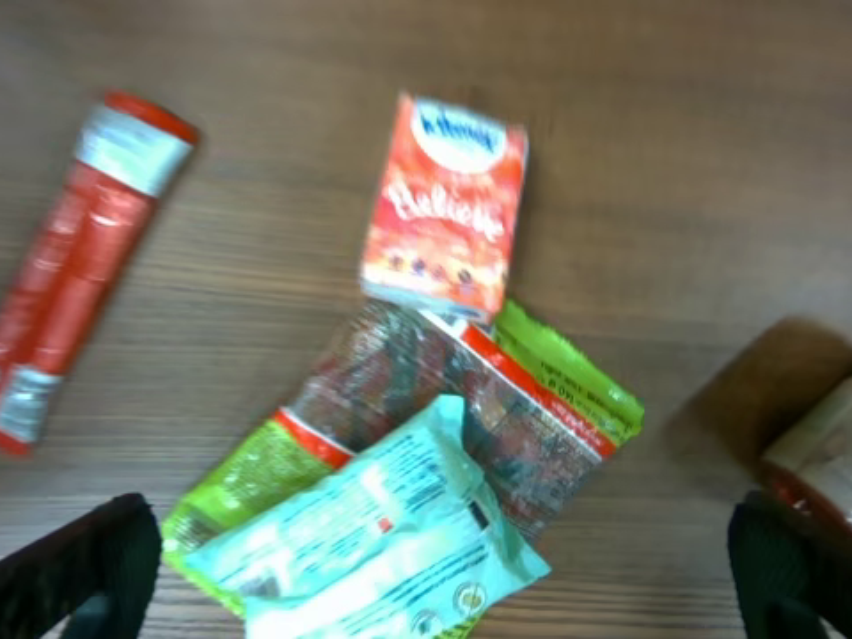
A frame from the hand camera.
With the camera unmoved, the horizontal direction the barcode at (22, 407) must move in to be centred is right.
Sliding the red soft packet at (135, 139) over to the barcode at (22, 407) would move it in the image in this vertical direction: down.
In order to be centred horizontally, the red soft packet at (135, 139) would have to be shifted to the right.
